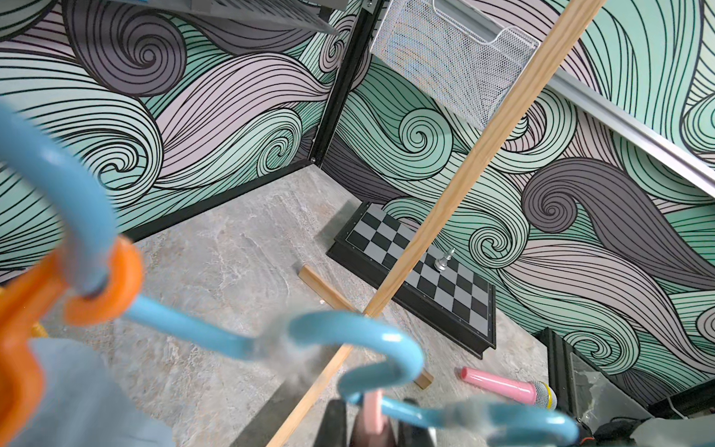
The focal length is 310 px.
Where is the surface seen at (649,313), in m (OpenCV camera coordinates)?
(0.640, 0.185, 0.633)

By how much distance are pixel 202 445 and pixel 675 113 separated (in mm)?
836

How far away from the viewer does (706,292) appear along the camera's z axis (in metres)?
0.574

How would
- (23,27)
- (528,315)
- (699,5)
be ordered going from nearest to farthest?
(23,27)
(699,5)
(528,315)

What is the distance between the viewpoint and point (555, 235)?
0.669 meters

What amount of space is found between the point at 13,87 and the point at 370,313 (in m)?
0.452

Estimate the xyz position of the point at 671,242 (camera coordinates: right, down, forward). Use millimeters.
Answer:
(619, 36, 574)

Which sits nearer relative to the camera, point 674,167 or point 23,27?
point 23,27

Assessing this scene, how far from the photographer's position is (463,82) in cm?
57.3

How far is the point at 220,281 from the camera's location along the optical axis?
0.464 metres

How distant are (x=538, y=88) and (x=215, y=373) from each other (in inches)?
17.65

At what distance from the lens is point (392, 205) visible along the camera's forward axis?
0.828 m

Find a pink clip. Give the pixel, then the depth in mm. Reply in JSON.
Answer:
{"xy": [372, 415], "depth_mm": 80}

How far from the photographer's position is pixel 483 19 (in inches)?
22.22

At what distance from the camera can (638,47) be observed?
50.8 centimetres

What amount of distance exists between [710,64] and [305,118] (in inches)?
28.94

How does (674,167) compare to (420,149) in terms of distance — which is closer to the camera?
(674,167)

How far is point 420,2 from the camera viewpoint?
56.7cm
